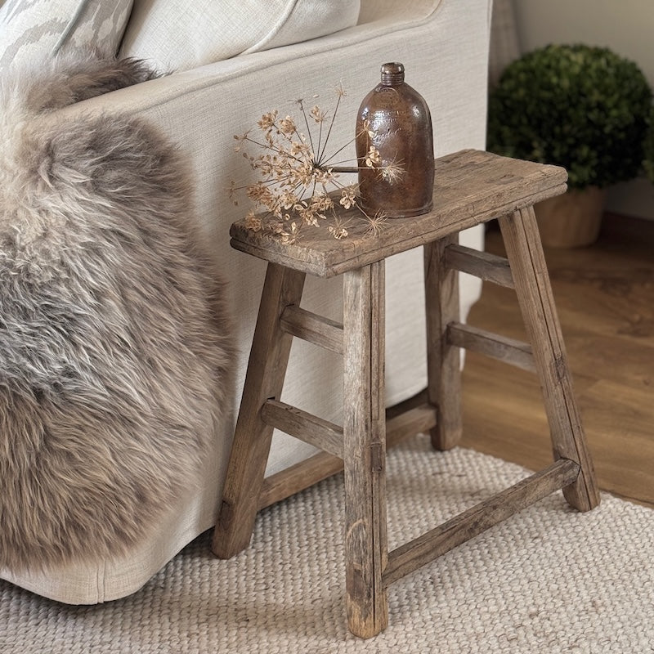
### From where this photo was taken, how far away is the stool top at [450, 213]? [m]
Approx. 1.954 metres

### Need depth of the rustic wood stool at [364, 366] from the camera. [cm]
Approx. 193.6 centimetres

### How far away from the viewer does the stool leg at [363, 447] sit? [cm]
Approx. 196.1 centimetres

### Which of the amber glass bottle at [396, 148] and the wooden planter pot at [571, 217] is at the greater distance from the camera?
The wooden planter pot

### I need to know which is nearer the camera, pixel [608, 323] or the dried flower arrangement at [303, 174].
The dried flower arrangement at [303, 174]

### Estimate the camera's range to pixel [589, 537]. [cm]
Approx. 223.1 centimetres

